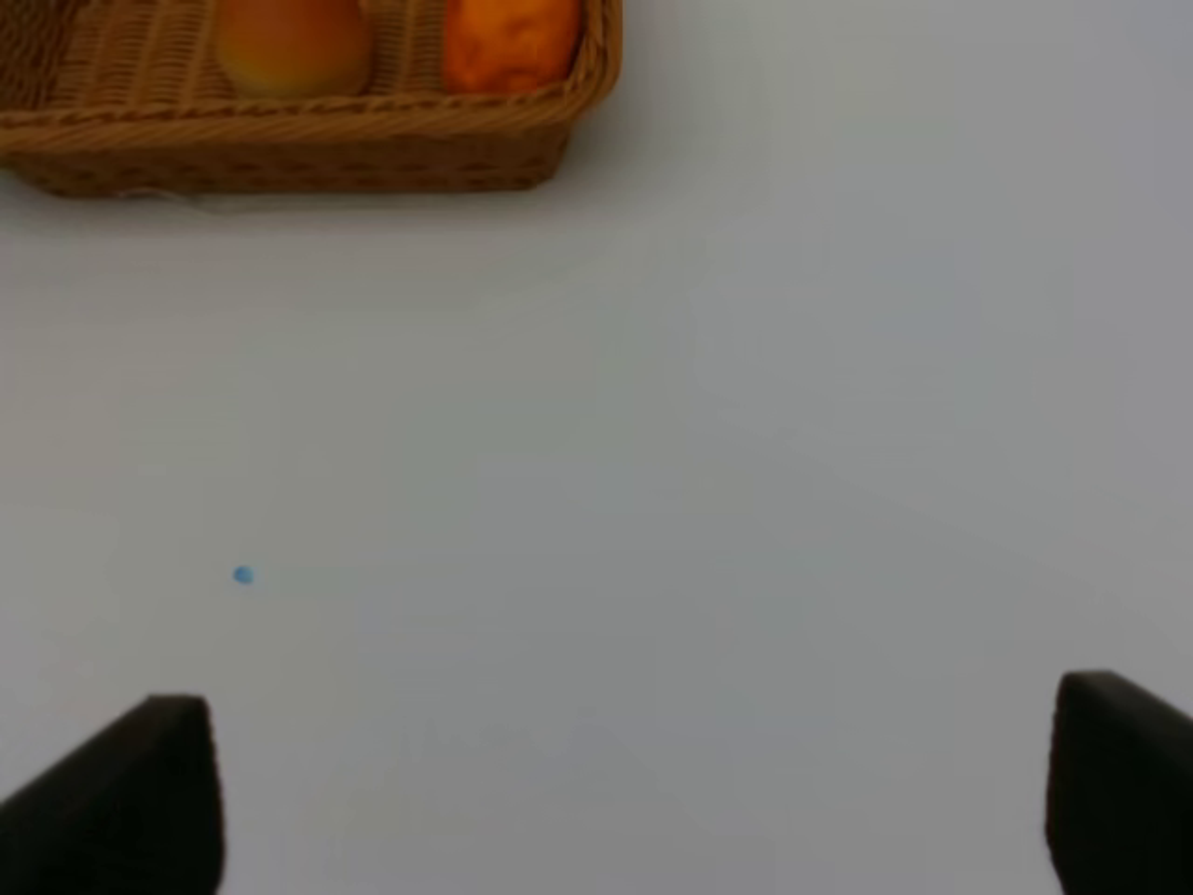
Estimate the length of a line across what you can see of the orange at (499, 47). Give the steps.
Real size ≈ 5.4 cm
Endpoints: (444, 47), (576, 47)
Size in the image = 576 - 444 = 132 px
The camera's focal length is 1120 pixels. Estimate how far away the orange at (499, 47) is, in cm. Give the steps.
Depth = focal length * real size / size in the image = 1120 * 5.4 / 132 = 45.8 cm
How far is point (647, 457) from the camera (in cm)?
42.3
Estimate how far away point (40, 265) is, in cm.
48.2
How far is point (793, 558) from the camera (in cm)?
39.9
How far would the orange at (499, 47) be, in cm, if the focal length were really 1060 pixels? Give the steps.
Depth = focal length * real size / size in the image = 1060 * 5.4 / 132 = 43.4 cm
